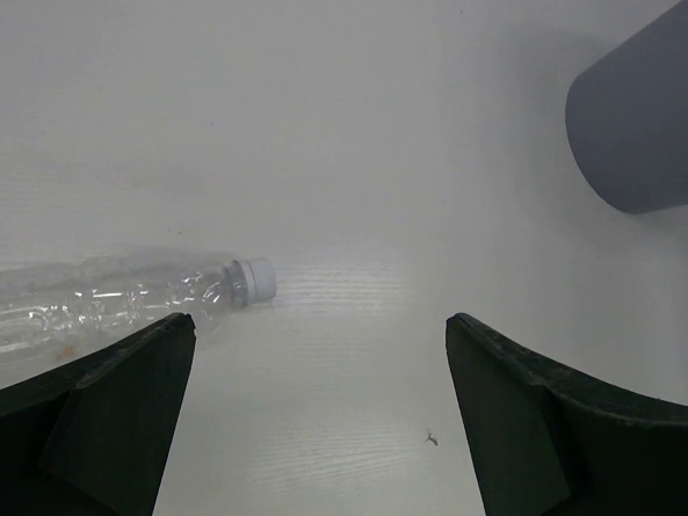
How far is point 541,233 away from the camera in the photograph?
18.78 inches

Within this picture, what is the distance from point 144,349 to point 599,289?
51.0 centimetres

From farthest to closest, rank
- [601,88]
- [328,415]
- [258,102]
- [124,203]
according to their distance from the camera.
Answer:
[601,88] > [258,102] > [328,415] > [124,203]

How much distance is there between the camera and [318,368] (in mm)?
349

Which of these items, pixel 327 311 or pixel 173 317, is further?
pixel 327 311

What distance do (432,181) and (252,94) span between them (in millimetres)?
178

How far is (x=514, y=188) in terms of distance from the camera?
0.473 metres

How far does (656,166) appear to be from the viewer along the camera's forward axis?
1.532ft

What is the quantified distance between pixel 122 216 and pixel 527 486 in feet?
0.989

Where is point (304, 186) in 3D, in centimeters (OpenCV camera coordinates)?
(-3.2, -5.8, 37.2)

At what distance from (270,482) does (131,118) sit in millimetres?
280

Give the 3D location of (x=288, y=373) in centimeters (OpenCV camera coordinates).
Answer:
(-4.2, 8.7, 33.8)

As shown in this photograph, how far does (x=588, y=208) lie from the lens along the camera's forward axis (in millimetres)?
517

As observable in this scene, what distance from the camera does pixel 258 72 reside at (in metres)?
0.375

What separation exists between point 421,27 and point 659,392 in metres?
0.479

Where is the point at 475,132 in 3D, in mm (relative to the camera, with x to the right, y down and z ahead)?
(133, -127, 464)

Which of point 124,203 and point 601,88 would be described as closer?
point 124,203

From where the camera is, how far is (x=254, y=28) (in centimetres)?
38.2

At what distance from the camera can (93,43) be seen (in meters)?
0.325

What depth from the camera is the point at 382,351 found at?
1.227ft

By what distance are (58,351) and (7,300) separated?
0.043 metres

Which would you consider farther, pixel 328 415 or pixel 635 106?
pixel 635 106

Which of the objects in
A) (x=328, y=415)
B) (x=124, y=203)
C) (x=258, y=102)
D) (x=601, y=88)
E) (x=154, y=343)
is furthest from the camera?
(x=601, y=88)
